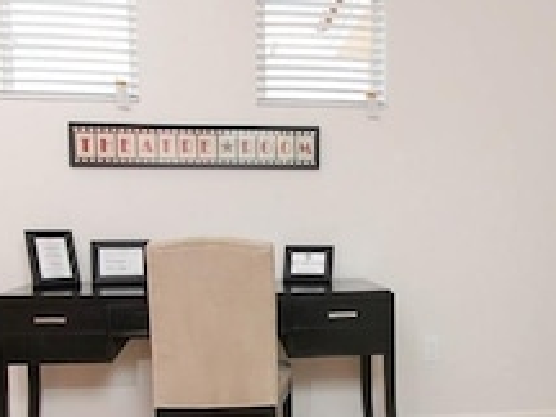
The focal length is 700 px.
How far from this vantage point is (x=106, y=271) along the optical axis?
293 cm

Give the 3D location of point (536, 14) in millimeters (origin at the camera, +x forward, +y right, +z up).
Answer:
(3147, 1179, 867)

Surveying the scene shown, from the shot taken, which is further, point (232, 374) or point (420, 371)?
point (420, 371)

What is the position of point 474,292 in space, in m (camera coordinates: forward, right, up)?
(3.12, 0.92, -0.39)

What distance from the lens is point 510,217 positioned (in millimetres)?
3130

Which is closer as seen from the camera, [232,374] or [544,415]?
[232,374]

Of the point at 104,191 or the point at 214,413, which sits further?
the point at 104,191

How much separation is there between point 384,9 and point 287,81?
1.75 ft

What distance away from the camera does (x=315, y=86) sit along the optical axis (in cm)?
311

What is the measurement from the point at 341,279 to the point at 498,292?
0.75 metres

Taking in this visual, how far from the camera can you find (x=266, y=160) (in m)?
3.04

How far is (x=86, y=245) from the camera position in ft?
9.88

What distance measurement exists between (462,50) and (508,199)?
70 cm

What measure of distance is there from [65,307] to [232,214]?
0.82 metres

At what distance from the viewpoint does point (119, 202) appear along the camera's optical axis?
9.93 ft

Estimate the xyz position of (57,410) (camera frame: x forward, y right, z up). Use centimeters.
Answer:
(301, -92, -87)

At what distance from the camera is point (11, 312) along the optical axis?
2518 mm

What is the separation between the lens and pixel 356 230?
3.07m

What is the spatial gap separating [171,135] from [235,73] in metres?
0.38

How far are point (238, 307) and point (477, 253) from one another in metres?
1.33

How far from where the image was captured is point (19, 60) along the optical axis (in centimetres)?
307
